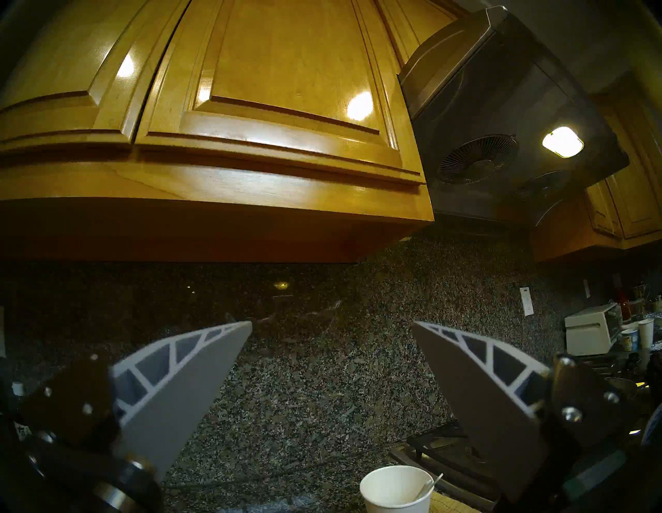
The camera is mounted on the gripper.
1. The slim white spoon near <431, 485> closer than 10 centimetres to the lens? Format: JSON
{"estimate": false}
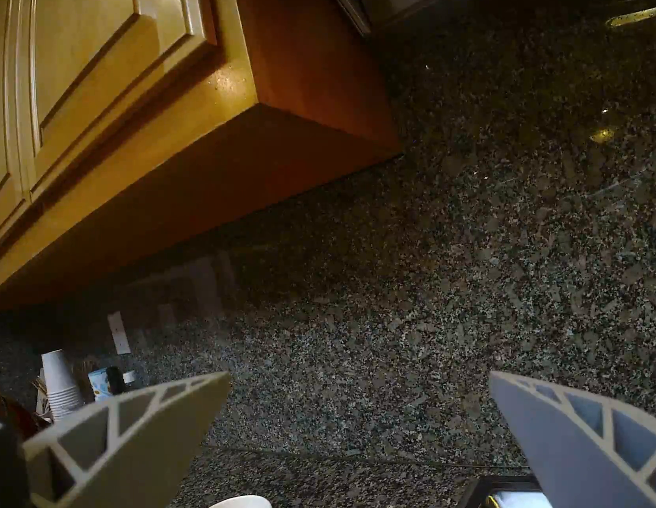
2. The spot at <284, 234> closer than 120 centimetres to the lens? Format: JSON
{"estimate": true}
